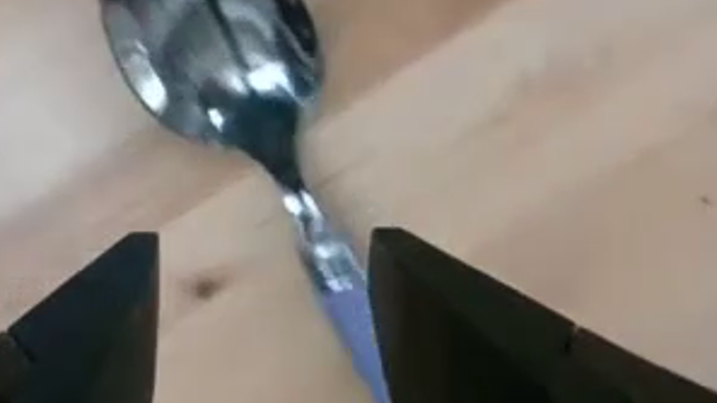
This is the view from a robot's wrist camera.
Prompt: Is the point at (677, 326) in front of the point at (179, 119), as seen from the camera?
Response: no

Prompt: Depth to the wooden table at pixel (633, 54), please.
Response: about 15.1 cm

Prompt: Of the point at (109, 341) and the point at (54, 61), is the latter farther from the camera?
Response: yes

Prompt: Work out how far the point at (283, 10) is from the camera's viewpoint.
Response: about 12.6 cm

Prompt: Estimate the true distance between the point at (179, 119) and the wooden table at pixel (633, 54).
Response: about 8.3 cm

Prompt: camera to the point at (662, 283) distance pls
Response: about 17.8 cm

